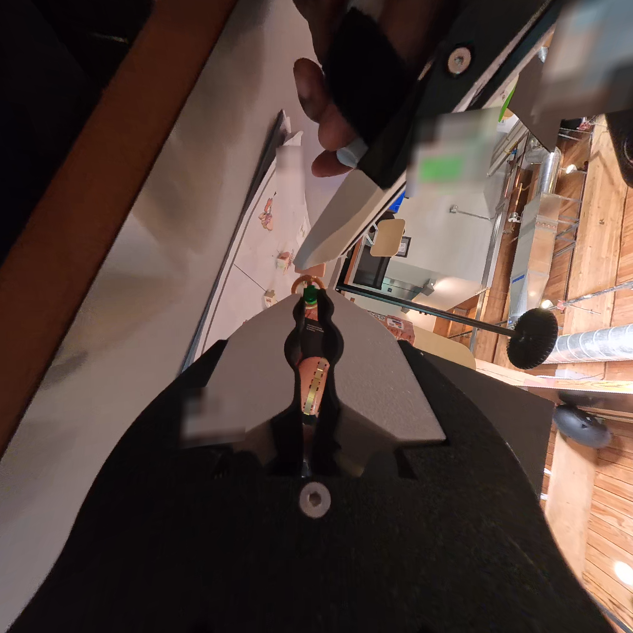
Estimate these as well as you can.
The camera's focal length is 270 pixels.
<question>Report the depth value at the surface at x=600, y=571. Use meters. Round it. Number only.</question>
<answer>2.32</answer>
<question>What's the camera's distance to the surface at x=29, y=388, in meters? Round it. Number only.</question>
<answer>0.07</answer>
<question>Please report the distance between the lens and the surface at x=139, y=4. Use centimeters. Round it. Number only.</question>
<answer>9</answer>
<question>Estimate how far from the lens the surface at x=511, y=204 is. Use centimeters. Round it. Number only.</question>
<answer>452</answer>
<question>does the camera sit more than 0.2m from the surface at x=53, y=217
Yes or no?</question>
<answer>no</answer>
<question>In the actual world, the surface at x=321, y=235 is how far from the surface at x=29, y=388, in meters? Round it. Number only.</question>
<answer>0.11</answer>
